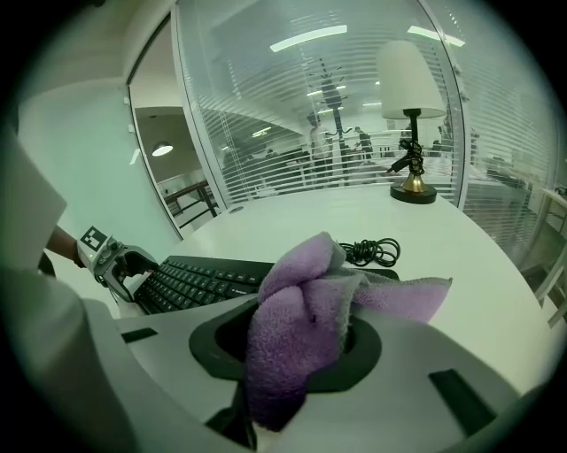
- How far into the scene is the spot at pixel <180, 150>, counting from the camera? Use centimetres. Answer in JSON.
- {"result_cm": 281.0}
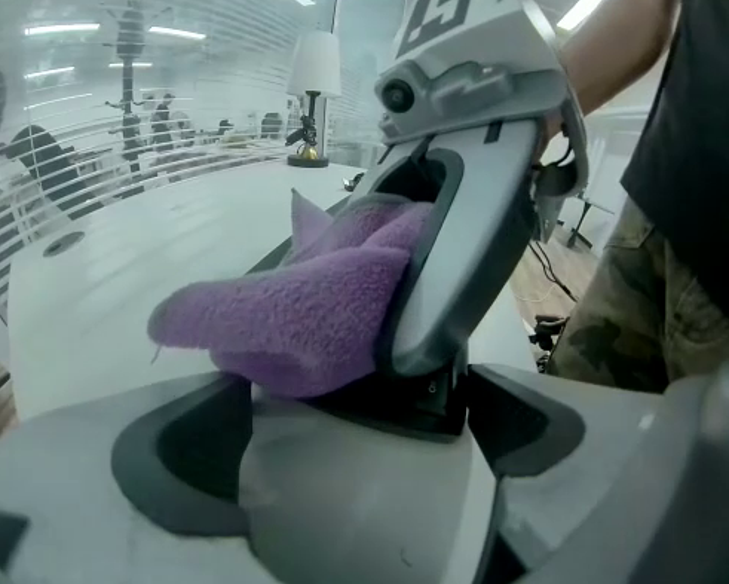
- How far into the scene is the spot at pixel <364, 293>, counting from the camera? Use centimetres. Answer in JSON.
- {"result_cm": 8.4}
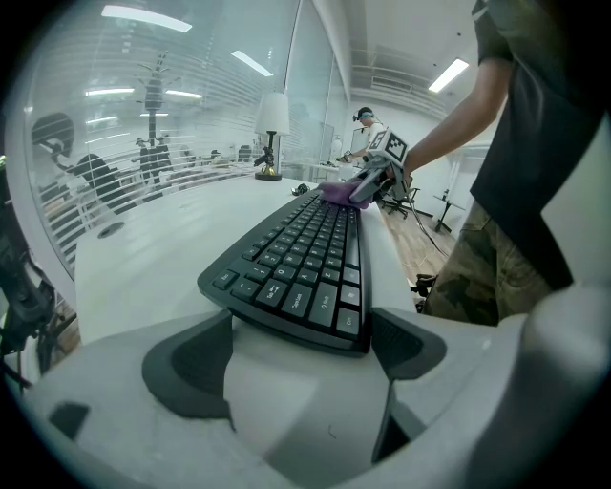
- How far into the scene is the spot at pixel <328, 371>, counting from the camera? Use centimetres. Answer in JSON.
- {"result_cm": 7.8}
